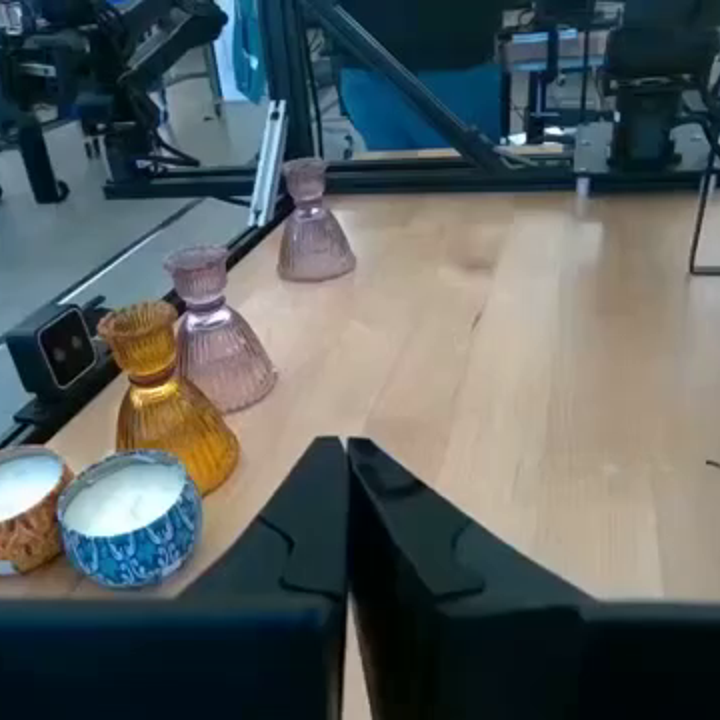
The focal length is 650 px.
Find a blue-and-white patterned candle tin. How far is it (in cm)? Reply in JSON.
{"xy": [133, 501], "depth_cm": 28.6}
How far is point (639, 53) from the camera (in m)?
0.579
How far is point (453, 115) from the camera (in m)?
0.680
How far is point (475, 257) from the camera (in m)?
0.544
